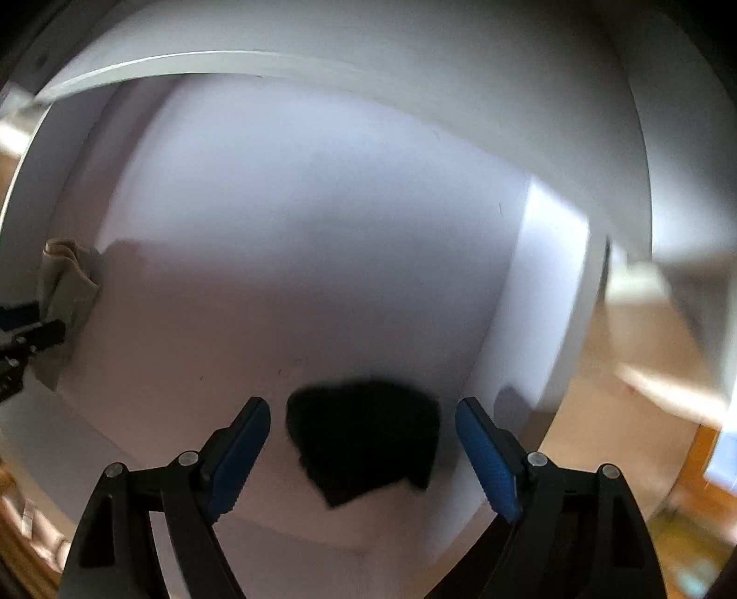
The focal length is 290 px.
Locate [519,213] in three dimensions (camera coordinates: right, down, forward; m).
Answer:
(0.098, -0.057, 0.161)

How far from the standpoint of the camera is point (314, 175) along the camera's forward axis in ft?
0.49

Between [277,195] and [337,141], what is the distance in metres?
0.05

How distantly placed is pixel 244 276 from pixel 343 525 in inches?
7.17

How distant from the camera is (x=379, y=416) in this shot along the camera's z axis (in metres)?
0.16

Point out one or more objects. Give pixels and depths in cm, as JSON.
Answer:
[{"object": "black cloth", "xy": [365, 439], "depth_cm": 15.6}]

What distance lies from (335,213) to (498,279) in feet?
0.34

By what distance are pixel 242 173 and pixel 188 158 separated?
0.05 m

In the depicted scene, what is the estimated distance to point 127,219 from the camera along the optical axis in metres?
0.14

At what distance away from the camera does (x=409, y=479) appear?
6.27 inches

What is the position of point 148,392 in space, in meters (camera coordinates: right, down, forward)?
(-0.149, 0.060, 0.144)

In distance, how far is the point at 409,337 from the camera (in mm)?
157

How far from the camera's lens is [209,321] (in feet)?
0.48

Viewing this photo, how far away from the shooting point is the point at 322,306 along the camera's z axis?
15.3 cm

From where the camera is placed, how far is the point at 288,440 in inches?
6.01
